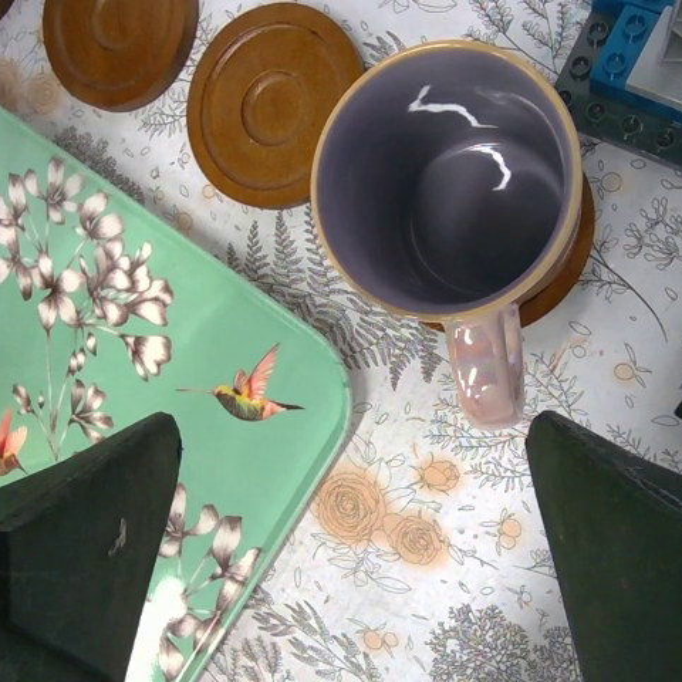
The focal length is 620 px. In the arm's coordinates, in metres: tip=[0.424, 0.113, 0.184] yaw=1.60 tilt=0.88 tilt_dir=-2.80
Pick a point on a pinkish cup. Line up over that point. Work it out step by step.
Pinkish cup: at (445, 176)
Going straight down, the gripper lands at: (479, 366)
Gap right in the image: about -0.013 m
Gap up in the image: about 0.093 m
Image right, in the arm's axes = (cos(yaw), sin(yaw)) = (cos(1.60), sin(1.60)) = (-0.029, 1.000)
Image up, in the arm's axes = (-sin(yaw), cos(yaw)) = (-1.000, -0.029)
Move = gap right * image right + gap up * image up = -0.013 * (-0.029, 1.000) + 0.093 * (-1.000, -0.029) = (-0.093, -0.016) m
New position = tip + move = (0.424, 0.113) + (-0.093, -0.016) = (0.331, 0.097) m
Distance to move = sqrt((-0.093)^2 + (-0.016)^2) = 0.094 m
Lined up to begin with (within 0.02 m)? 0.094 >= 0.02, so no
